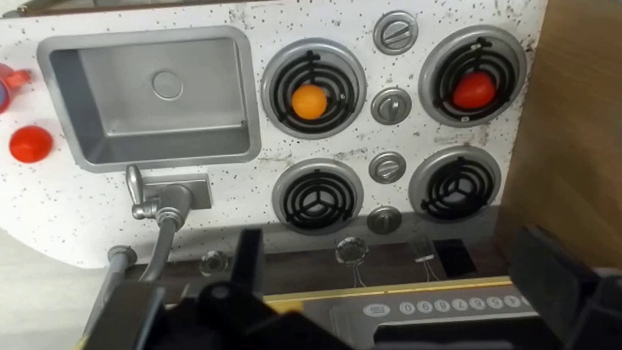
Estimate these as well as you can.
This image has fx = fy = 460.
Input: Is the stove at (x=319, y=198) less than 900 mm from the camera?
Output: yep
Input: is the drain at (x=168, y=85) closer than 1200 mm to the camera
Output: yep
Input: What's the as-the-crow-flies distance from the sink at (x=180, y=115) to the drain at (x=168, y=85) in mm? Leave out the unit.
Output: 47
Input: checking depth order, the spot at pixel (x=270, y=229) or the spot at pixel (x=552, y=178) nearer the camera?
Output: spot at pixel (x=552, y=178)
Input: Less than 900 mm between the lens and the sink at (x=180, y=115)?
Output: yep
